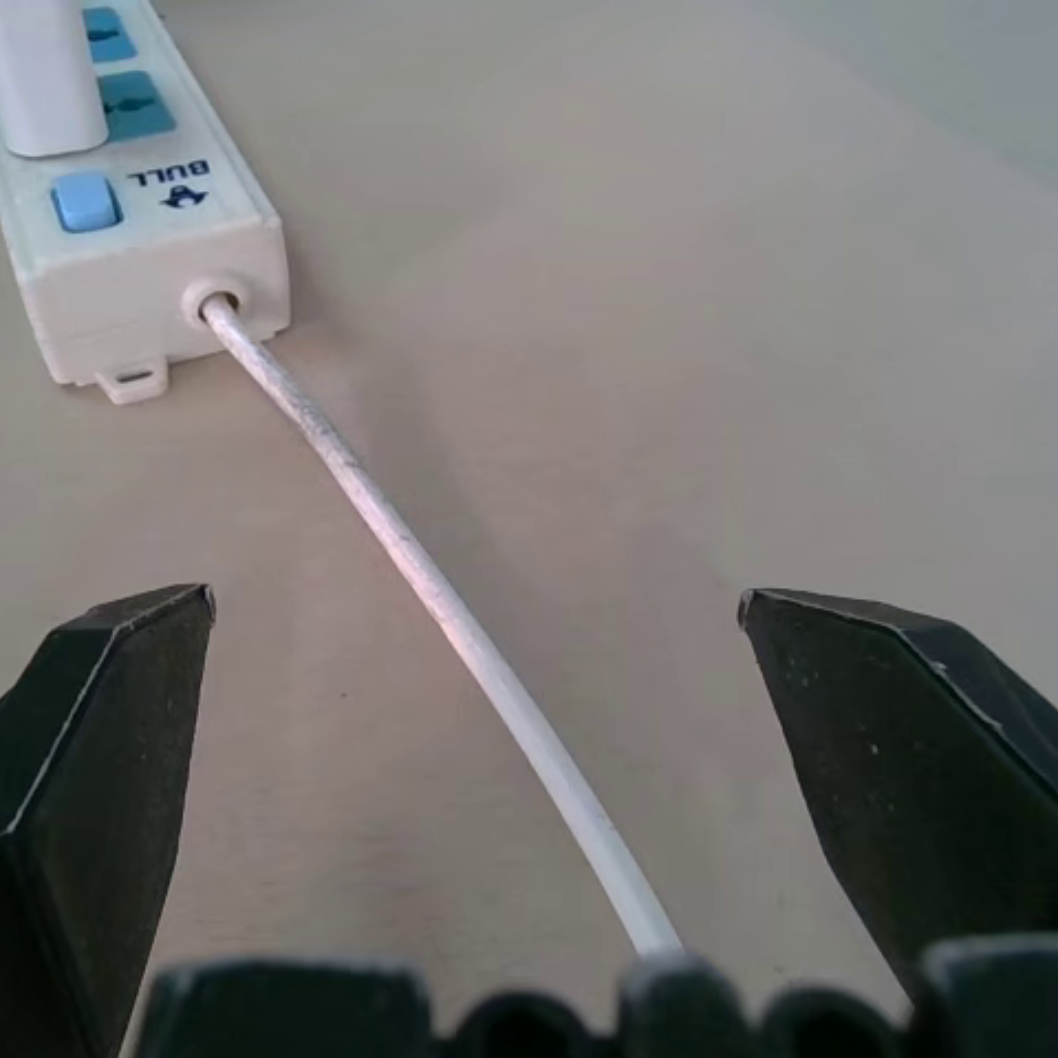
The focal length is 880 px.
1. Any idea how wide the pale blue switch @ (84, 199) is?
1.2 cm
